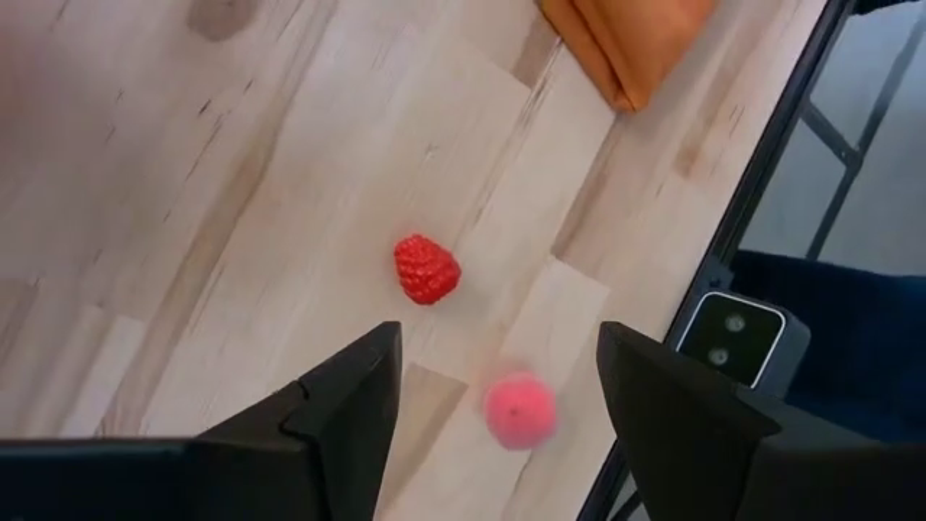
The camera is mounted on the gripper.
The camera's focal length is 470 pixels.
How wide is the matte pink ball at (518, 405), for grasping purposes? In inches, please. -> About 1.3 inches
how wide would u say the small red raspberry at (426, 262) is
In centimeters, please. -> About 2.2 centimeters
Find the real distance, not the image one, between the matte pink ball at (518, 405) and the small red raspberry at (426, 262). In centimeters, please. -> About 7.5 centimeters
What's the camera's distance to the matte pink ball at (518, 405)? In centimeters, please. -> About 20.0 centimeters
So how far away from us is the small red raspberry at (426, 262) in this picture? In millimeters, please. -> About 178 millimeters
